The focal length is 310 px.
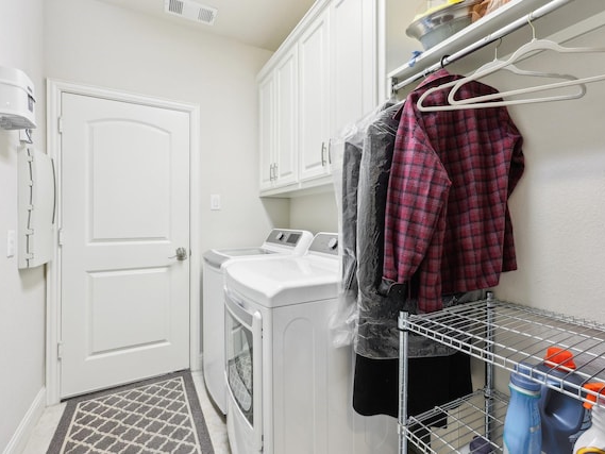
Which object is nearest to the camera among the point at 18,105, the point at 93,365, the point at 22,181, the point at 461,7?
the point at 461,7

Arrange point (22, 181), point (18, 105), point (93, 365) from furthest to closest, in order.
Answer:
1. point (93, 365)
2. point (22, 181)
3. point (18, 105)

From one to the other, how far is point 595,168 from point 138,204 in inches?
97.6

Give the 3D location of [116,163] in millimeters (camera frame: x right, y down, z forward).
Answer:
(-1347, -461, 2214)

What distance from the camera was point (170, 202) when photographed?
2.40 metres

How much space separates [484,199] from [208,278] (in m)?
1.73

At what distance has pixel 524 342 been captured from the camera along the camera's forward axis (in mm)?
1145

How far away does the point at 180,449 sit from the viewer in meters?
1.60

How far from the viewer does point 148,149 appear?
232 centimetres

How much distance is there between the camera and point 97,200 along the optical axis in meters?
2.16

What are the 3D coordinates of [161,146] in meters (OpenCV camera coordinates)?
(-1.09, -0.62, 2.36)

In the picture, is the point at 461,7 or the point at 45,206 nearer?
the point at 461,7

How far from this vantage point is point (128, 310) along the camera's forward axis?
7.37 feet

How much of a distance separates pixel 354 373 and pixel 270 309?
1.32ft

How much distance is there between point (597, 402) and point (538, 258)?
59 centimetres

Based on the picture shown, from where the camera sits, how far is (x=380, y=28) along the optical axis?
4.41ft

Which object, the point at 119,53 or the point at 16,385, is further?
the point at 119,53

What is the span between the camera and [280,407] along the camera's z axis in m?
1.10

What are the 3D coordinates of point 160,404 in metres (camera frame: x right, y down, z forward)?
(-0.92, 1.15, 1.98)

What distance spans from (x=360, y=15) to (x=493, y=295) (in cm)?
134

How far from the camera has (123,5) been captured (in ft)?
7.25

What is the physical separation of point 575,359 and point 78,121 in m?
2.87
